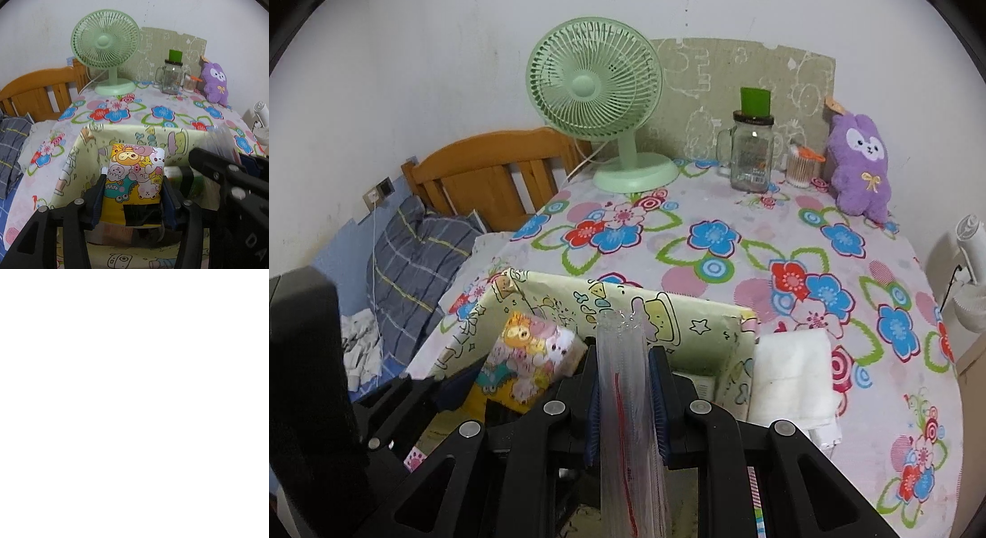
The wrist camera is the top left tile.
[request] Which lies at the greater depth: the pale yellow fabric box at (131,134) or the spot at (106,42)? Answer in JSON.
[reply] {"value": "spot at (106,42)"}
[request] How far away from the viewer does the spot at (183,92) sit (centimeters)? Answer in JSON.
[reply] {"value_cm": 52.5}
[request] i need the depth for the spot at (195,212)
In centimeters, please. Answer in JSON.
[reply] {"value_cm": 6.0}
[request] closest to cam between the spot at (174,81) and the spot at (233,161)? Answer in JSON.
[reply] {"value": "spot at (233,161)"}
[request] How far back from the lens is the spot at (221,136) (centimeters)? Answer in JSON.
[reply] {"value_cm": 8.0}
